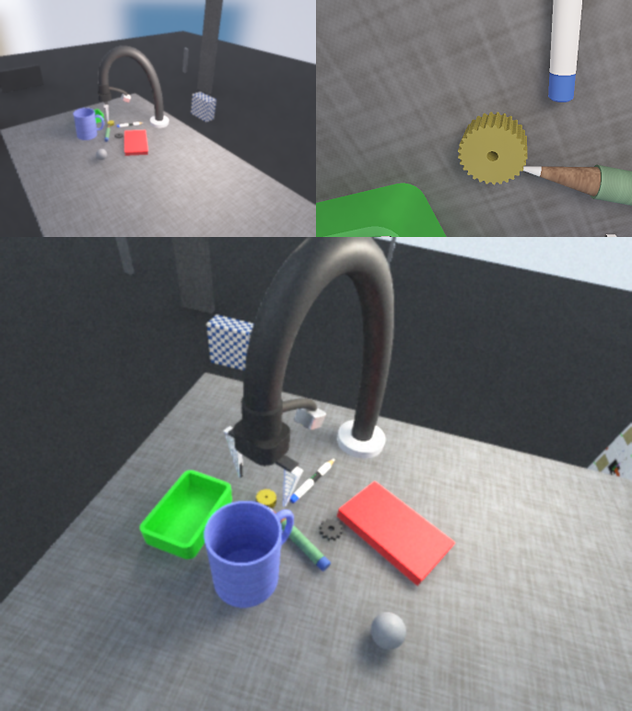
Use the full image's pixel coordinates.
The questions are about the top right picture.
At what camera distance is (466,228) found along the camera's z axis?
173 mm

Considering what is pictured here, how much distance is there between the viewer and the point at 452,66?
0.435ft

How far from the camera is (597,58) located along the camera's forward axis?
0.119 meters

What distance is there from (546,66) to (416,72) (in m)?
0.061

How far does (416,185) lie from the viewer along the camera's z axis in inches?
6.51

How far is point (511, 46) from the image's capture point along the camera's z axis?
12.4cm

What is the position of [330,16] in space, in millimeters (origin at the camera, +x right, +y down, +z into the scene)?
(-61, -44, 133)

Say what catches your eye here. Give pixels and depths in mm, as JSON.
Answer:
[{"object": "gear", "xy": [495, 140], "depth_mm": 128}]

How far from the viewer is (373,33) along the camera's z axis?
0.133 m

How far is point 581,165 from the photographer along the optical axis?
0.468ft

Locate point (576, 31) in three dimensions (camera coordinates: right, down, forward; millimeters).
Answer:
(41, -35, 107)

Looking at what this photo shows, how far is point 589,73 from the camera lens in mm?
122
